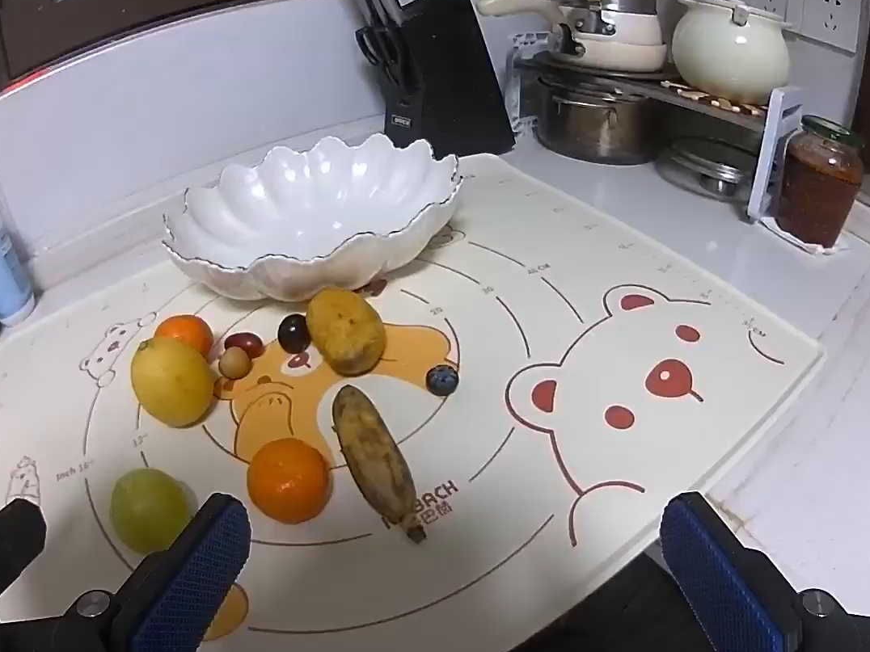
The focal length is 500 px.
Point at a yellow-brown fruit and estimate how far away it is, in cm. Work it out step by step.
Pixel: (346, 330)
Endpoints: (318, 349), (375, 310)
Span in pixels = √((375 - 318)² + (349 - 310)²) = 69 px
True span ≈ 4.7 cm
Distance = focal length · true span / span in pixels = 500 · 4.7 / 69 = 34.1 cm
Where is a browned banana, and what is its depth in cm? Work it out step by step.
Pixel: (377, 463)
Endpoints: (354, 479), (401, 454)
Span in pixels = √((401 - 354)² + (479 - 454)²) = 53 px
True span ≈ 2.8 cm
Distance = focal length · true span / span in pixels = 500 · 2.8 / 53 = 26.4 cm
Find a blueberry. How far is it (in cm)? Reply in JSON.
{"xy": [442, 380], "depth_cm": 31.5}
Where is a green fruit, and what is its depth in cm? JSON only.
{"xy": [149, 506], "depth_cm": 21.7}
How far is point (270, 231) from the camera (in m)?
0.499
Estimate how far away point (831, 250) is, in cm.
46.7
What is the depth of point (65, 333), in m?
0.393
